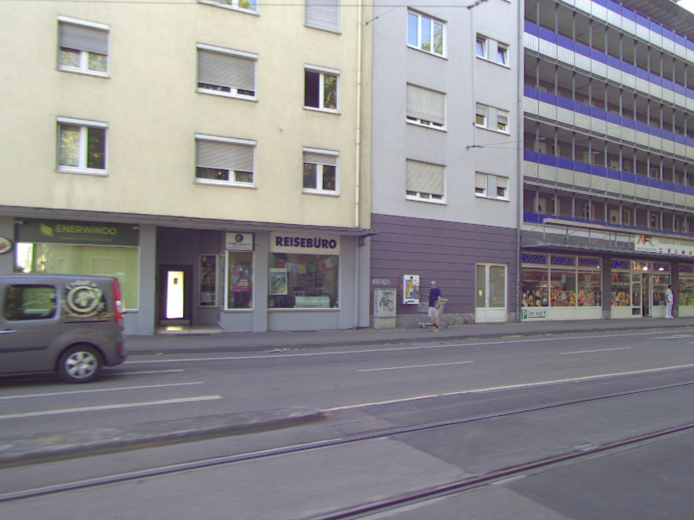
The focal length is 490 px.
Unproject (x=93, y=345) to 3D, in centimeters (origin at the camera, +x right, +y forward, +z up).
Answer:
(-421, 828, -136)

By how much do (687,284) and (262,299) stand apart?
26.1 meters

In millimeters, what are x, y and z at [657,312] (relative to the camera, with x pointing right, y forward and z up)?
(17022, 26635, -2792)

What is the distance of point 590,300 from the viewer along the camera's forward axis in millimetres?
23997

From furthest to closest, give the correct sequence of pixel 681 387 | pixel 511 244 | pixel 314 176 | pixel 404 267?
pixel 511 244, pixel 404 267, pixel 314 176, pixel 681 387

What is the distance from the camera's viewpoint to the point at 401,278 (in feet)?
58.7

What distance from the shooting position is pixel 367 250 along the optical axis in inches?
691

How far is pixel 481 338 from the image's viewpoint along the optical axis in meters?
15.2

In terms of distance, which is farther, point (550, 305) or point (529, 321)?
point (550, 305)

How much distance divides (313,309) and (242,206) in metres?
4.03

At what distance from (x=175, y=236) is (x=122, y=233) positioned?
3.01m

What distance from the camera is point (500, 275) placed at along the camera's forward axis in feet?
69.0

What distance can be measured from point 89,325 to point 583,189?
22242mm

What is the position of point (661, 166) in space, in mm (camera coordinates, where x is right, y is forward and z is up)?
(19821, 30835, 5645)

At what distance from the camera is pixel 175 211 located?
49.6 feet

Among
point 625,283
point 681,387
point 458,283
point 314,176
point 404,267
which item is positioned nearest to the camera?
point 681,387

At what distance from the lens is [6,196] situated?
44.6 feet

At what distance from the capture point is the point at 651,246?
957 inches

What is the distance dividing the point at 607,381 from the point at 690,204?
2762cm

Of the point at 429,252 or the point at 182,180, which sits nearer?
the point at 182,180

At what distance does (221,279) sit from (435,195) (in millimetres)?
8652

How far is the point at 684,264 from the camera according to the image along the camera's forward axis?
28831mm

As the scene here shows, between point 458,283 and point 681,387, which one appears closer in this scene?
point 681,387
